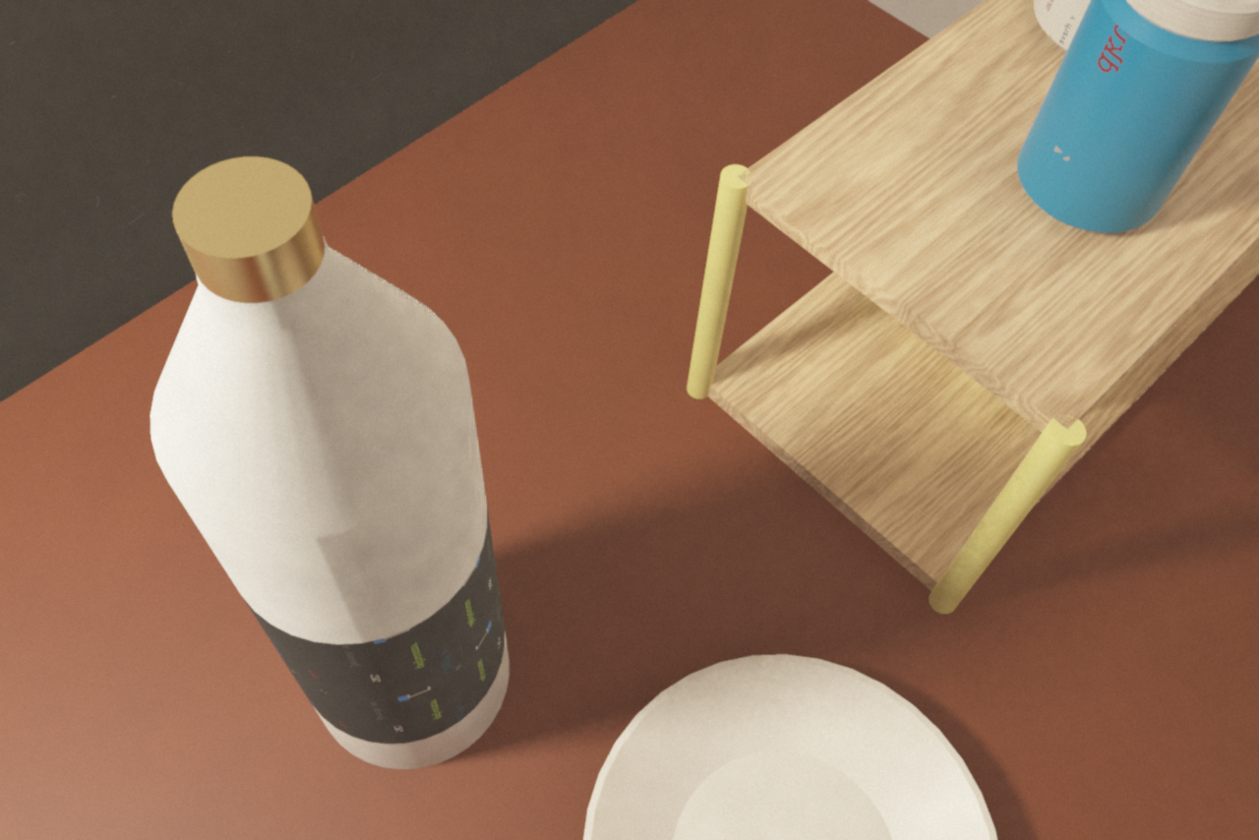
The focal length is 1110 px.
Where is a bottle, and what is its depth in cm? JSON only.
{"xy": [333, 469], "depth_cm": 28.3}
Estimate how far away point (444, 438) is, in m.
0.303
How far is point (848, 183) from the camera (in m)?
0.465
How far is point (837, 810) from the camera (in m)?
0.483
